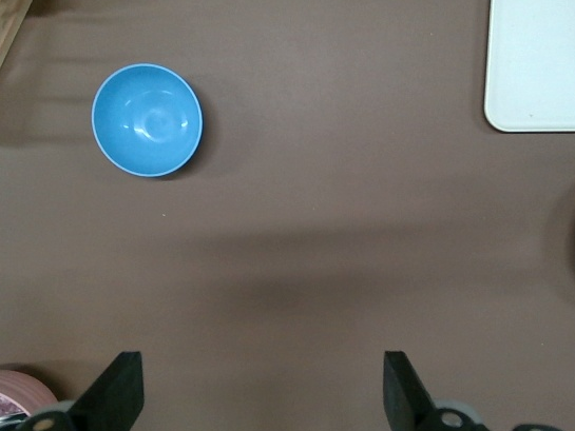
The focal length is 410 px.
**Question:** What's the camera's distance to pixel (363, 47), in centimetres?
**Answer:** About 51.6 centimetres.

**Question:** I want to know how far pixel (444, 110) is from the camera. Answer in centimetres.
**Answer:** About 52.8 centimetres.

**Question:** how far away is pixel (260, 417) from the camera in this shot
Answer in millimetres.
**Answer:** About 605 millimetres.

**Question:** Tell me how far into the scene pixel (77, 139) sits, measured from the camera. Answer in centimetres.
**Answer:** About 54.1 centimetres.

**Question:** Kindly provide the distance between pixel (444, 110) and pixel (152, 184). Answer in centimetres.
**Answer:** About 40.0 centimetres.

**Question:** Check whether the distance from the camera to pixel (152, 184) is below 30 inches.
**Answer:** Yes.

